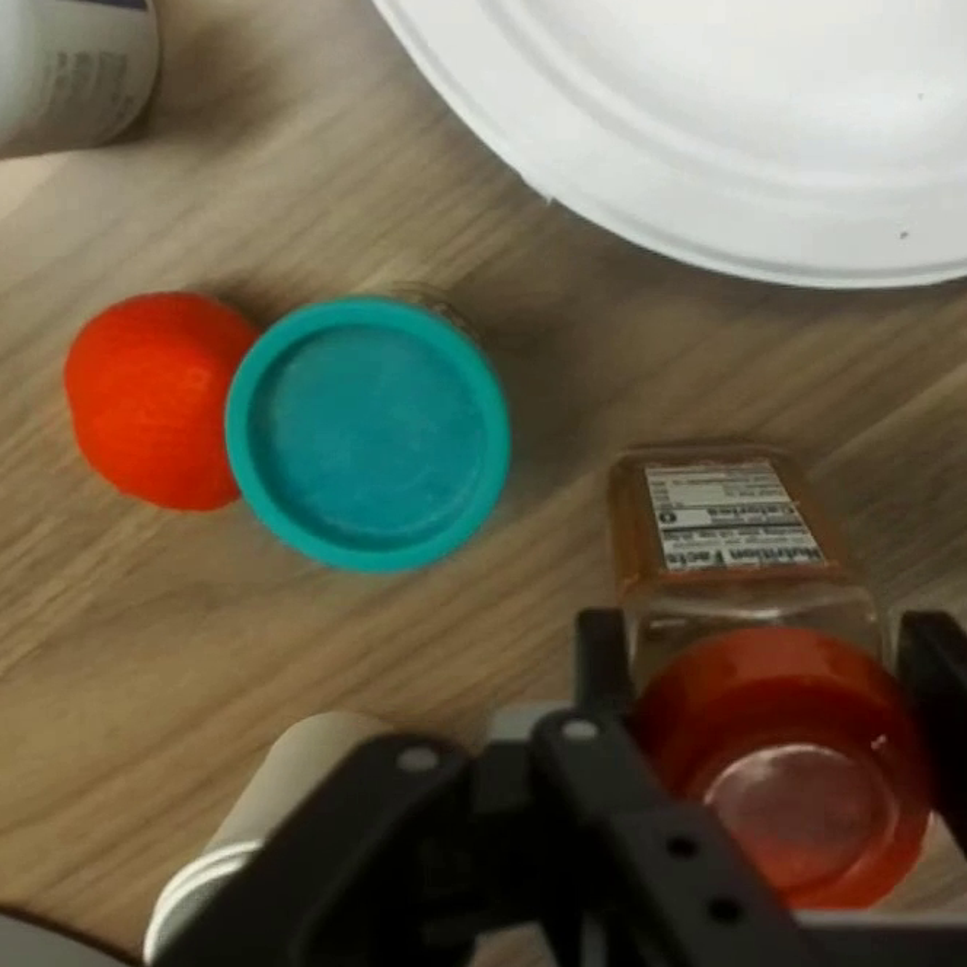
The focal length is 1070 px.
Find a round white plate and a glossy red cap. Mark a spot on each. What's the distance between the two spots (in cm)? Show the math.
Round white plate: pixel (823, 143), depth ~ 21.4 cm
Glossy red cap: pixel (772, 723), depth ~ 14.1 cm
Difference in the image plane ~ 10.6 cm
Depth difference = 21.4 - 14.1 = 7.3 cm
Distance = sqrt(difference in the image plane**2 + depth difference**2) = sqrt(10.6**2 + 7.3**2) = 12.9 cm
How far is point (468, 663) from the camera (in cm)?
27.0
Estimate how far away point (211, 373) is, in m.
0.197
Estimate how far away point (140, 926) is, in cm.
30.6
